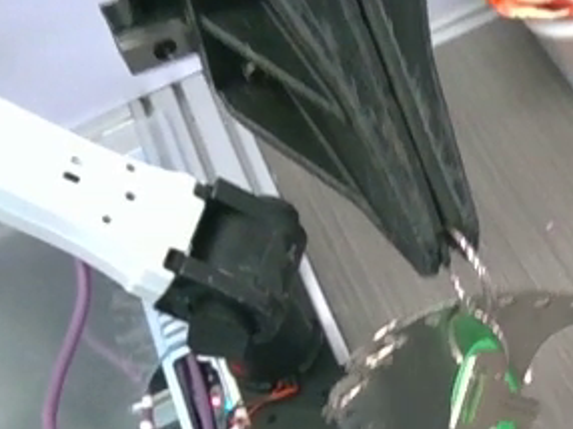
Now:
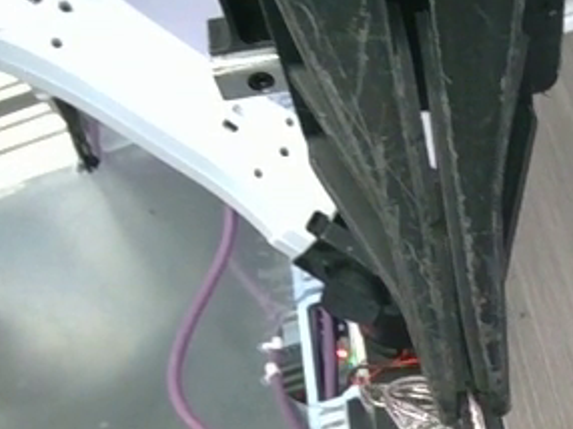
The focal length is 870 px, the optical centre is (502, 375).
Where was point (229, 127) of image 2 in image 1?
[70, 178]
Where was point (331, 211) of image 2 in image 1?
[187, 243]
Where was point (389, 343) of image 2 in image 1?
[262, 378]
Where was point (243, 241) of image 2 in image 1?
[97, 308]
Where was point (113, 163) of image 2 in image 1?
out of view
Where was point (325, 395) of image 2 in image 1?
out of view
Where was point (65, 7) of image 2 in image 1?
out of view
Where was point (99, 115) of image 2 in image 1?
out of view
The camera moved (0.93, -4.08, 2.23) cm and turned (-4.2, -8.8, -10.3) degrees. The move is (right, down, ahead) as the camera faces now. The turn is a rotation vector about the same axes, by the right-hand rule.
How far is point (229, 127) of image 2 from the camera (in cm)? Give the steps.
Same point in image 1: (70, 178)
Lens distortion: small
Without the rotation = (70, 178) rotated by (4.2, 8.8, 10.3) degrees = (263, 63)
Parallax in y = 63 − 127 = -64 px
Pixels from centre = 63 − 375 = -312 px
Depth = (focal length × move down − pixels from centre × move ahead) ÷ parallax = (870 × (-4.08) − (-312) × 2.23) ÷ (-64) = (-3549.6 − (-695.76)) ÷ (-64) = -2853.84 ÷ (-64) = 44.6 cm
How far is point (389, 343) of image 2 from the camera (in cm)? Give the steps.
Same point in image 1: (262, 378)
Lens distortion: small
Without the rotation = (262, 378) rotated by (4.2, 8.8, 10.3) degrees = (409, 285)
Parallax in y = 285 − 343 = -58 px
Pixels from centre = 285 − 375 = -90 px
Depth = (focal length × move down − pixels from centre × move ahead) ÷ parallax = (870 × (-4.08) − (-90) × 2.23) ÷ (-58) = (-3549.6 − (-200.7)) ÷ (-58) = -3348.9 ÷ (-58) = 57.7 cm
